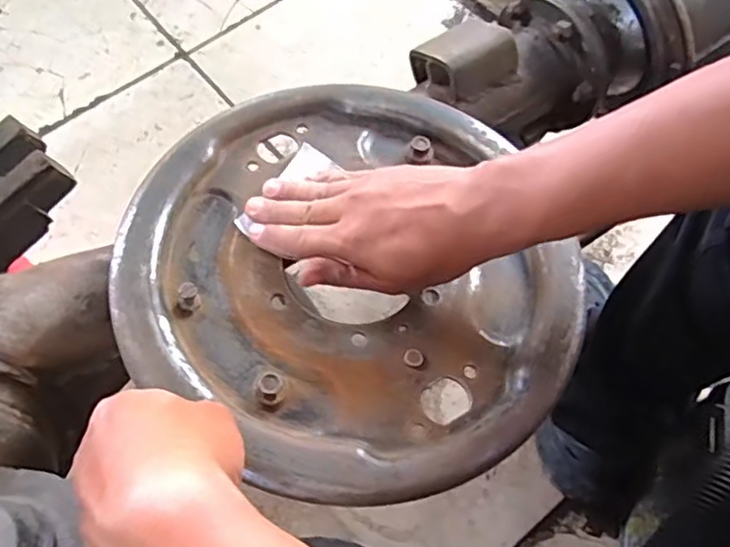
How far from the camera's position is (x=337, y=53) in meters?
0.97

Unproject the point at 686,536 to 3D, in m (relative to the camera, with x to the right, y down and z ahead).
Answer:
(0.248, 0.204, 0.503)

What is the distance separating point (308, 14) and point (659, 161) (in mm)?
780

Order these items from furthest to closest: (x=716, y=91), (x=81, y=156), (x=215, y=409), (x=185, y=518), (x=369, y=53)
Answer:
(x=369, y=53)
(x=81, y=156)
(x=716, y=91)
(x=215, y=409)
(x=185, y=518)

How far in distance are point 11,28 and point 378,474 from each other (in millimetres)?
943

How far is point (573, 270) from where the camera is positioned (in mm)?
425

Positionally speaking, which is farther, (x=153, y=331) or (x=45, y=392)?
(x=45, y=392)

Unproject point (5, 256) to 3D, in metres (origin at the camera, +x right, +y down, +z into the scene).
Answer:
(-0.355, -0.017, 0.625)

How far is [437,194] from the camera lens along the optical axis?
14.75 inches

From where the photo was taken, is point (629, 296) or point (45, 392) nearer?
point (45, 392)

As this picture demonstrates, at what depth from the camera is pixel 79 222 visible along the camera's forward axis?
0.83 m

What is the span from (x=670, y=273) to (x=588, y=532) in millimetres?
328

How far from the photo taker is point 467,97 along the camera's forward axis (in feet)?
1.70

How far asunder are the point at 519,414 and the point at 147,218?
265mm

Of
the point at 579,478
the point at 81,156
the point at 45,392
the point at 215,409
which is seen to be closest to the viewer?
the point at 215,409

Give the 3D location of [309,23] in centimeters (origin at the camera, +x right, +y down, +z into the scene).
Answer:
(-8.6, -38.2, 98.2)

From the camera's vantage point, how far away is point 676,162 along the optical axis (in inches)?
12.94

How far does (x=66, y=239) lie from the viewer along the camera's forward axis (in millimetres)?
822

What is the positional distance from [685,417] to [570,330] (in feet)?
0.87

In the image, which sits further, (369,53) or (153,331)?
(369,53)

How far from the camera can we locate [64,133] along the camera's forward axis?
89.1 centimetres

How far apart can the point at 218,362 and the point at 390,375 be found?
106 mm

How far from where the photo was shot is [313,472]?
0.35m
